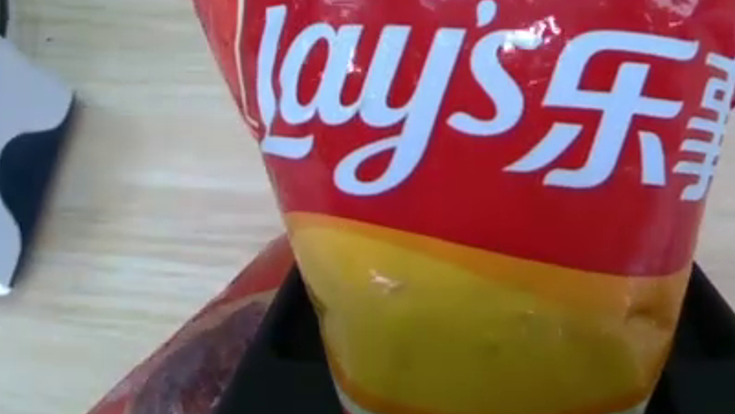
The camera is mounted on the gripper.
Estimate the true distance between point (726, 356) and point (116, 13). I need it in centimeters. Tell me briefly.
Answer: Straight-line distance, point (726, 356) to point (116, 13): 37.1 cm.
distance from camera to point (15, 158), in centimeters? Use a full sentence.
Answer: The scene depth at point (15, 158) is 30.3 cm.
From the camera, how far is point (116, 13), in centimeters? Use a full sentence.
Answer: Seen from the camera, point (116, 13) lies at a depth of 36.6 cm.
camera to point (197, 54) distance pls
I need it in centimeters. Use a full sentence.
Answer: The camera is separated from point (197, 54) by 34.2 cm.
Which is further off, point (123, 74) or point (11, 217)? Use a full sentence.
Answer: Comparing point (11, 217) and point (123, 74), the more distant object is point (123, 74).
